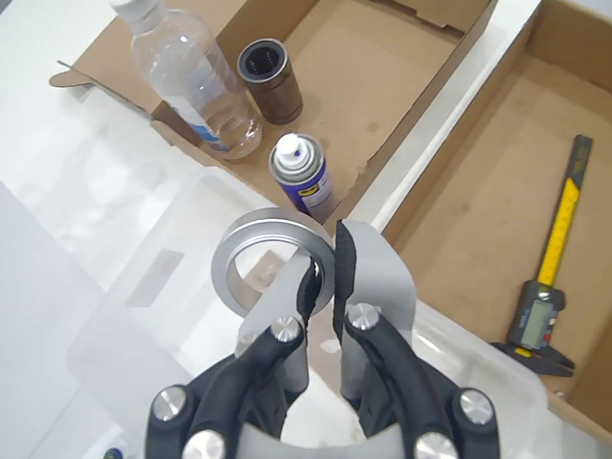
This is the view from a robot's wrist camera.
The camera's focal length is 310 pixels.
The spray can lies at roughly 232 millimetres from the camera.
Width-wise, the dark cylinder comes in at 48 millimetres.
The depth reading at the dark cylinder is 286 millimetres.
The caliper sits 273 millimetres from the camera.
